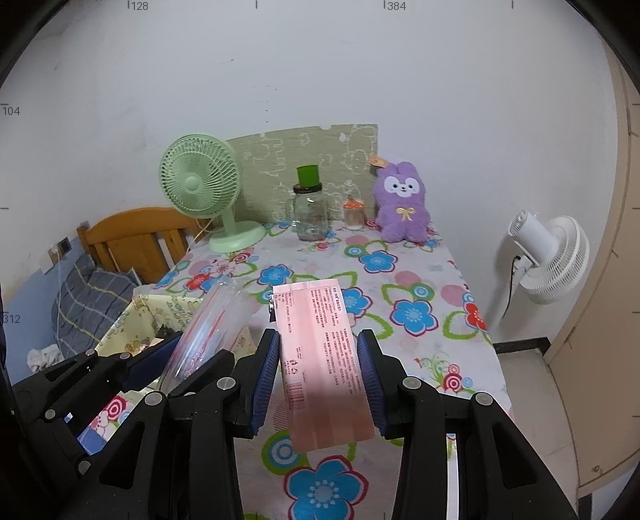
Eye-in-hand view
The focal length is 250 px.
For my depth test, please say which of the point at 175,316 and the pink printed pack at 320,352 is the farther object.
point at 175,316
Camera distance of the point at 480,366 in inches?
10.7
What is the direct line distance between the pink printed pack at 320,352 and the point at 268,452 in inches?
7.9
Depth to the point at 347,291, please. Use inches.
17.5
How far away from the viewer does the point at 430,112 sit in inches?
19.9
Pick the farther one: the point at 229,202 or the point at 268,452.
point at 229,202
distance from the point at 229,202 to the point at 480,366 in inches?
23.3
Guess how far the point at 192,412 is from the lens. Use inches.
2.6
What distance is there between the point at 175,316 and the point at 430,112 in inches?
29.0
